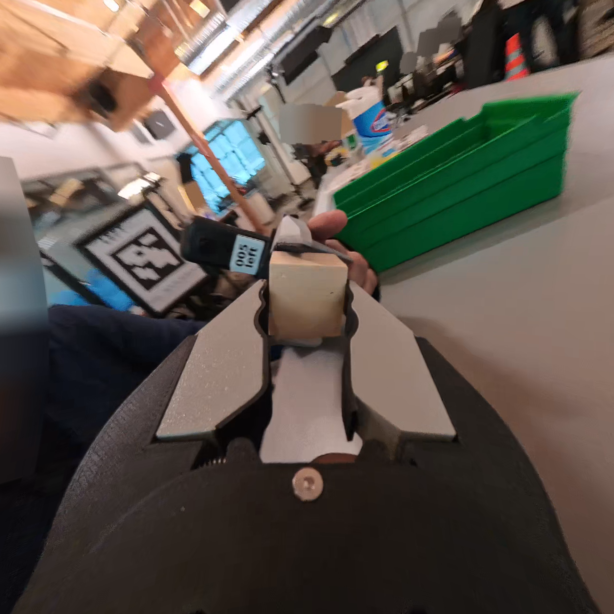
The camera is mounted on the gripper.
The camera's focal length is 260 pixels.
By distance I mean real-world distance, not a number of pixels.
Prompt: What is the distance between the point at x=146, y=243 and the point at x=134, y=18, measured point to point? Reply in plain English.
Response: Straight line: 4.795m.

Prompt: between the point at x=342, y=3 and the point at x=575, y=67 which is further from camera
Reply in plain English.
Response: Looks like the point at x=342, y=3.

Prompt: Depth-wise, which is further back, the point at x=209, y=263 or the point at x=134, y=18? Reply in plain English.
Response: The point at x=134, y=18 is the more distant one.

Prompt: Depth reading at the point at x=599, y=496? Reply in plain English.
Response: Roughly 0.130m from the viewpoint.

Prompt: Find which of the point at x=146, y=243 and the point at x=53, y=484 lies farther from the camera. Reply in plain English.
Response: The farther one is the point at x=146, y=243.

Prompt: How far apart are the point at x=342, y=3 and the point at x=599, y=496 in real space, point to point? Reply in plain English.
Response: It comes to 6.902m.

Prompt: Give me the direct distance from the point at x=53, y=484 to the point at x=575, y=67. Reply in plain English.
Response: Best guess: 1.247m.

